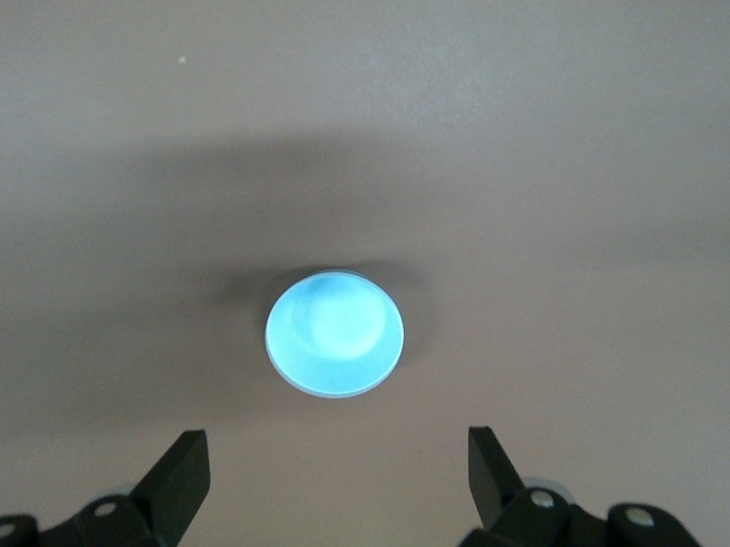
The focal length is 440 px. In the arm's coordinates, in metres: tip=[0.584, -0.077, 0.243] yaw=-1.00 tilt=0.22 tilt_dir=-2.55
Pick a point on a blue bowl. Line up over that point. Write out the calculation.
Blue bowl: pixel (335, 333)
Spot straight below the gripper: (351, 248)
Offset right in the picture ≈ -0.017 m
Offset up in the picture ≈ -0.083 m
Picture right, in the arm's axes = (cos(yaw), sin(yaw)) = (cos(-1.00), sin(-1.00)) = (0.540, -0.841)
Picture up, in the arm's axes = (-sin(yaw), cos(yaw)) = (0.841, 0.540)
Move = offset right × picture right + offset up × picture up = -0.017 × (0.540, -0.841) + (-0.083) × (0.841, 0.540) = (-0.079, -0.031) m
Goal = tip + move = (0.584, -0.077) + (-0.079, -0.031) = (0.505, -0.108) m
Length of the move = √((-0.079)² + (-0.031)²) = 0.085 m
Lined up to begin with (within 0.02 m)? 0.085 ≥ 0.02, so no
